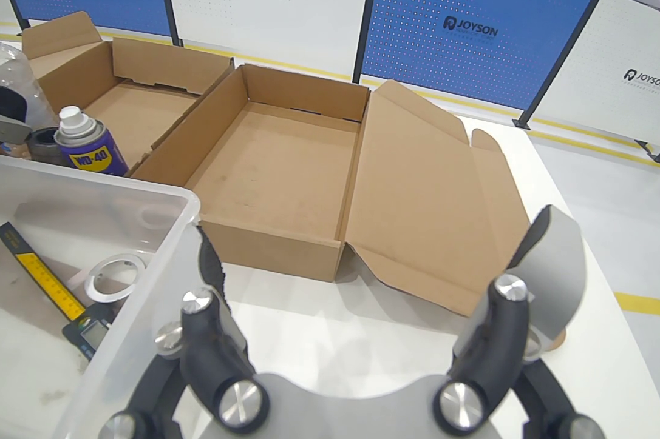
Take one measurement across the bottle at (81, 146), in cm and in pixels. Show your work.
True size ≈ 4.5 cm
Edge pixels: (65, 156), (109, 132)
Size in pixels = √((109 - 65)² + (156 - 132)²) = 50 px
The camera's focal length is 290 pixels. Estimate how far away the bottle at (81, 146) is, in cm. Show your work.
Depth = focal length × true size / size in pixels = 290 × 4.5 / 50 = 26.1 cm
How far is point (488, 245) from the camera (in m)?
0.360
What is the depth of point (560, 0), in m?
1.797
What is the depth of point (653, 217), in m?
1.791
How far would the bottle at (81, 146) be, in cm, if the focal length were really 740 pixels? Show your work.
Depth = focal length × true size / size in pixels = 740 × 4.5 / 50 = 66.6 cm
